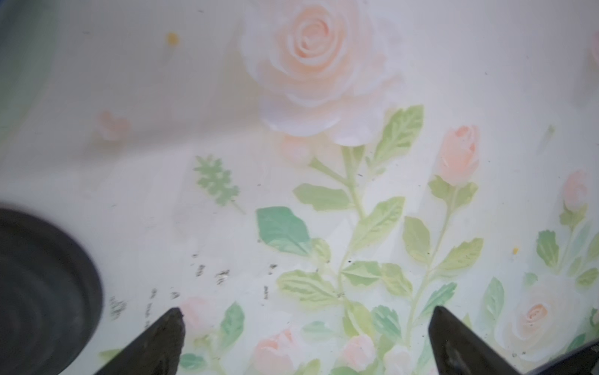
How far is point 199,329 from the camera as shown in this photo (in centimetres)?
20.2

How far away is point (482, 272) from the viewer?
0.25 metres

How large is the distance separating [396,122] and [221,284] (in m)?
0.18

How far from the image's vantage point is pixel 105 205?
0.559ft

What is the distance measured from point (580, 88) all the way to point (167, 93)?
0.36 metres

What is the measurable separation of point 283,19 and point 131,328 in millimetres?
233

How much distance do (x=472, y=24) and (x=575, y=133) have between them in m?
0.16

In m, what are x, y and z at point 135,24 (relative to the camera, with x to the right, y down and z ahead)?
(-0.097, -0.091, 0.151)

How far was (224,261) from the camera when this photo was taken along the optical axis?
0.19 m

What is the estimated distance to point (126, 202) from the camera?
0.17 m

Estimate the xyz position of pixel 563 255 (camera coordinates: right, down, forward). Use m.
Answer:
(0.299, 0.072, 0.273)

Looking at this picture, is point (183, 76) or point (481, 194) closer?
point (183, 76)

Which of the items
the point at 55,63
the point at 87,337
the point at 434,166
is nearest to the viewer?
the point at 55,63

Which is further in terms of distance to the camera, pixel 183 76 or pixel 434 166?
pixel 434 166

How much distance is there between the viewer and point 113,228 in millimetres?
174

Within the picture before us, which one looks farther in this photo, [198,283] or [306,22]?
[198,283]

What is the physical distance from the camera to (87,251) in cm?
17.5

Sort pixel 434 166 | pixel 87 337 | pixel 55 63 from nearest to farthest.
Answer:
pixel 55 63 < pixel 87 337 < pixel 434 166

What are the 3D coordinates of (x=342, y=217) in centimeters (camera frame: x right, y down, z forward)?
(3.5, 2.3, 20.6)

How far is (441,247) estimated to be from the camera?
0.766 feet

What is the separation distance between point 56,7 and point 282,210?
0.564ft

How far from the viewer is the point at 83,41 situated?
148 mm

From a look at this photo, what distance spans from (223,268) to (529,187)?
0.978 feet
